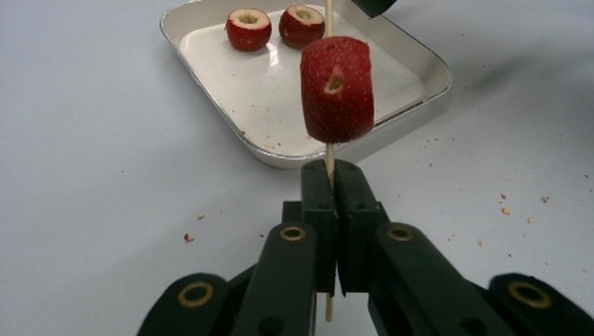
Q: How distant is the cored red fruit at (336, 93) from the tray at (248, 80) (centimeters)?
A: 12.4 cm
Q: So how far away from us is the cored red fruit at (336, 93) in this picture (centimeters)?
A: 7.9 cm
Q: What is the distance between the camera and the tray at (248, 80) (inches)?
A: 7.5 in
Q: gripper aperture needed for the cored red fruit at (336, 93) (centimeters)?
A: 1.9 cm
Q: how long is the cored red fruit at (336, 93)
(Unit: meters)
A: 0.028 m
